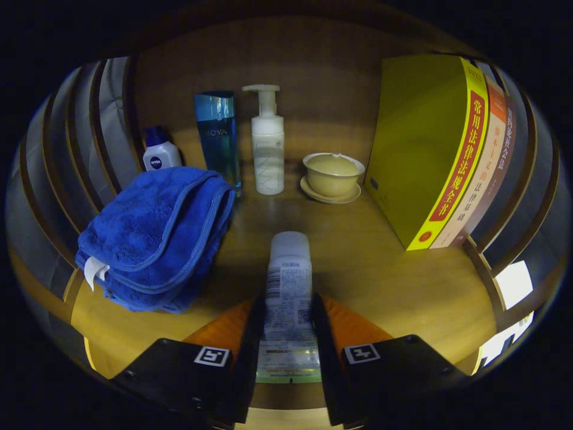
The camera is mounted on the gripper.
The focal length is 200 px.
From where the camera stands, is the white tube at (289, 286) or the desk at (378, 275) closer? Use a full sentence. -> Between the white tube at (289, 286) and the desk at (378, 275), the one more in the foreground is the white tube.
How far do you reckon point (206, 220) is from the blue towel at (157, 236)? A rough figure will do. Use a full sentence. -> Point (206, 220) and the blue towel at (157, 236) sit about 49 millimeters from each other.
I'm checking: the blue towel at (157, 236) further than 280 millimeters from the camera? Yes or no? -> no
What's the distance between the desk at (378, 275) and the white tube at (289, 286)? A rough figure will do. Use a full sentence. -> The 3D distance between the desk at (378, 275) and the white tube at (289, 286) comes to 107 millimeters.
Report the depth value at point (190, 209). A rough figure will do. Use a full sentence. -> The depth of point (190, 209) is 168 millimeters.
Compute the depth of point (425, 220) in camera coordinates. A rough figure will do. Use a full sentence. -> Along the camera's viewing axis, point (425, 220) is 173 millimeters out.
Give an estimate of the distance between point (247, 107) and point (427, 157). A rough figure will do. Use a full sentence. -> The segment joining point (247, 107) and point (427, 157) has a length of 252 millimeters.
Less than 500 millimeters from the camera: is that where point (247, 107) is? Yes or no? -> yes
